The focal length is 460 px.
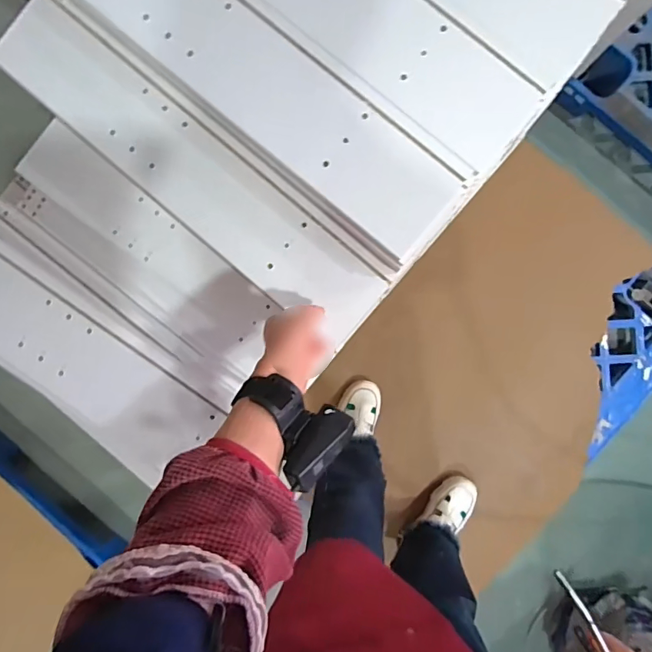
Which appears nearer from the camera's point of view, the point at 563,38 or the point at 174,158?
the point at 563,38

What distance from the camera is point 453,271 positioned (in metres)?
1.045

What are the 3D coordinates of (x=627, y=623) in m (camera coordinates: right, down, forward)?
(0.678, 0.665, 1.024)

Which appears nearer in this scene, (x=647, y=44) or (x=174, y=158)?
(x=174, y=158)

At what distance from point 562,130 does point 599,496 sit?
0.986m

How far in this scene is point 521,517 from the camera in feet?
3.449

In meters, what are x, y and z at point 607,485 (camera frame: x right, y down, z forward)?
(0.774, 0.435, 1.243)

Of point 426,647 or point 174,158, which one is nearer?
point 426,647

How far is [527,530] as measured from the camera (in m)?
1.054

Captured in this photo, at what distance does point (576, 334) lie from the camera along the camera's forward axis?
1033 mm

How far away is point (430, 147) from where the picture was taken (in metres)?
0.476

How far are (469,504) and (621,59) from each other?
1043mm

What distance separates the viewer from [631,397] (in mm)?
1031

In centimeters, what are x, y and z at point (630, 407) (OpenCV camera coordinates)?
(70.4, 18.5, 103.4)

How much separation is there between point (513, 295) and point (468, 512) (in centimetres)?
49.7

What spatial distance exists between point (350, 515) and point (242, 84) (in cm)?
56.0

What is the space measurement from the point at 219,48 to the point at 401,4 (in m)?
0.197

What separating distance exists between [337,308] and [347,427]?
0.616ft

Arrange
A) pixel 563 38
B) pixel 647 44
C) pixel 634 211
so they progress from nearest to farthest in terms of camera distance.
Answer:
pixel 563 38
pixel 647 44
pixel 634 211

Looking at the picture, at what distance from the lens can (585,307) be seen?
1.025m

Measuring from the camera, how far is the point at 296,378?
44.3cm

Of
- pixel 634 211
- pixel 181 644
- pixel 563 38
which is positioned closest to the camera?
pixel 181 644

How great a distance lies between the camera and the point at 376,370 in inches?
42.88
